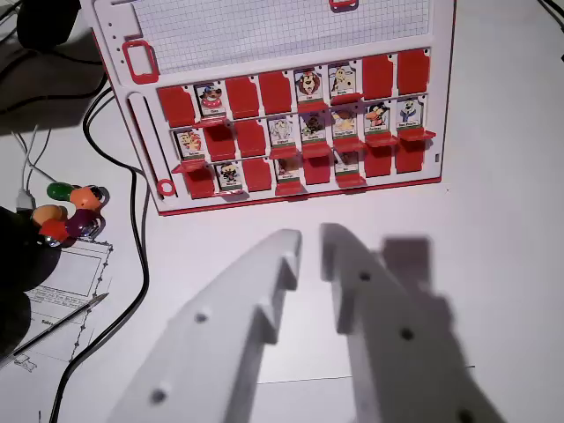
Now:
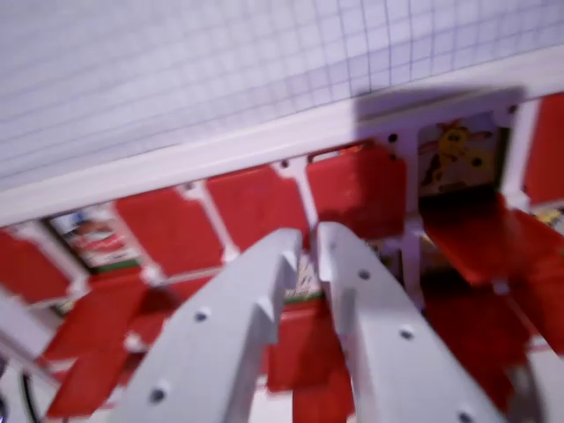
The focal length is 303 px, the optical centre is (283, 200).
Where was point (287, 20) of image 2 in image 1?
[292, 26]
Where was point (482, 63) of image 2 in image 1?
[344, 45]
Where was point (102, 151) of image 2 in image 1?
[228, 59]
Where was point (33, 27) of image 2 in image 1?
[223, 17]
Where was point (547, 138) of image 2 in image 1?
[367, 73]
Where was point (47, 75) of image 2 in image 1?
[221, 31]
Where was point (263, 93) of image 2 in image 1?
[282, 46]
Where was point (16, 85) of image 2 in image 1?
[210, 33]
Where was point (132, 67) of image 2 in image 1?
[247, 33]
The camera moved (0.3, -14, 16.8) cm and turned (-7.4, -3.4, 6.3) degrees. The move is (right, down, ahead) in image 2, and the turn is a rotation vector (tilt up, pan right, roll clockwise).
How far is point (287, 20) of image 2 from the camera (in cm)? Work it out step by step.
Match in image 1: (292, 26)
Lens distortion: small
With the camera's turn undone = (292, 26) rotated by (7.4, 3.4, -6.3) degrees = (288, -32)
Disparity in y = -32 − 20 = -52 px
Pixels from centre = -32 − 200 = -232 px
Depth = (focal length × move down − pixels from centre × move ahead) / disparity = (303 × (-14) − (-232) × 16.8) / (-52) = (-4242 − (-3897.6)) / (-52) = -344.4 / (-52) = 6.6 cm
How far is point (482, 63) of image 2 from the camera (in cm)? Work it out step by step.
Match in image 1: (344, 45)
Lens distortion: small
With the camera's turn undone = (344, 45) rotated by (7.4, 3.4, -6.3) degrees = (347, -18)
Disparity in x = 347 − 482 = -135 px
Pixels from centre = 347 − 283 = 64 px
Depth = (focal length × move right − pixels from centre × move ahead) / disparity = (303 × 0.3 − 64 × 16.8) / (-135) = (90.9 − 1075.2) / (-135) = -984.3 / (-135) = 7.3 cm
